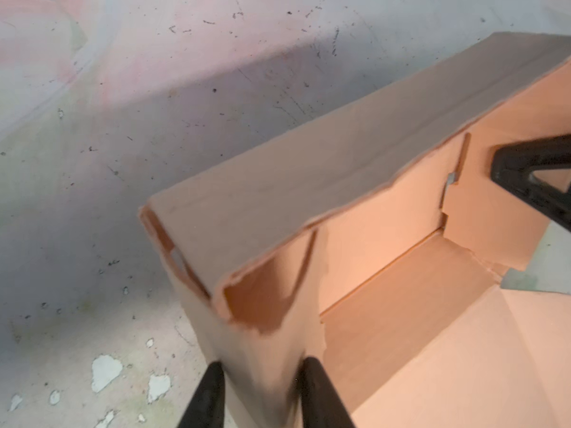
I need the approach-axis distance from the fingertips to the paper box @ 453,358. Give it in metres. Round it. 0.05 metres.
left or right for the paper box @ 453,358 Right.
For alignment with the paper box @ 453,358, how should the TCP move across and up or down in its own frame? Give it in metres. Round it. 0.10 metres right, 0.06 metres down.
